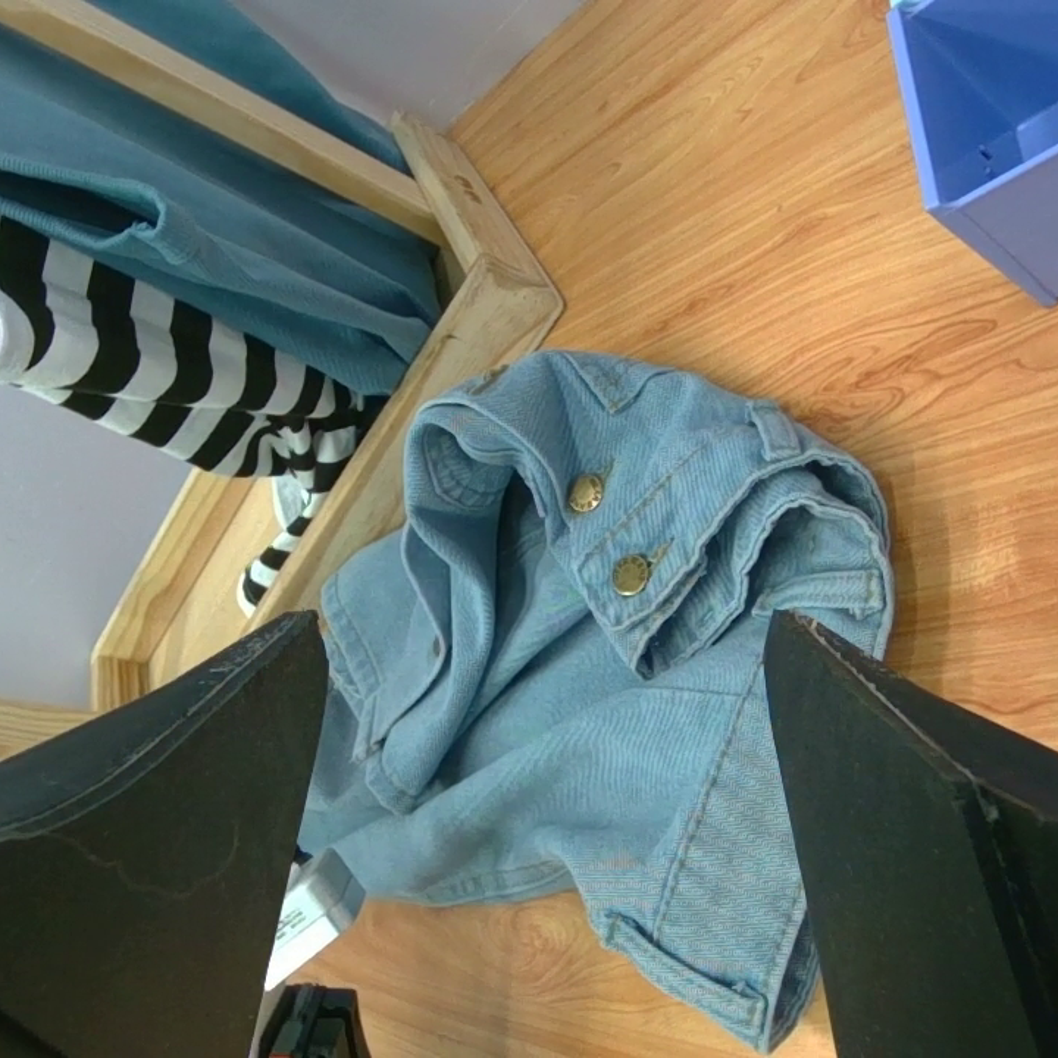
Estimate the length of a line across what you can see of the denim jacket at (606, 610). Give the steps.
Real size ≈ 22.5 cm
Endpoints: (547, 892), (658, 367)
Size in the image = √((658 - 547)² + (892 - 367)²) = 537 px
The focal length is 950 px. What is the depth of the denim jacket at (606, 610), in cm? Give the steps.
Distance from the camera = focal length · real size / size in the image = 950 · 22.5 / 537 = 39.8 cm
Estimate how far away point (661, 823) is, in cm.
32.7
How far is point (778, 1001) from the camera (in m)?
0.278
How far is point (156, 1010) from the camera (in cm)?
8.7
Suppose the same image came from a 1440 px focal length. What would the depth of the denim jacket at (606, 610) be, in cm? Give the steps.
Distance from the camera = focal length · real size / size in the image = 1440 · 22.5 / 537 = 60.3 cm
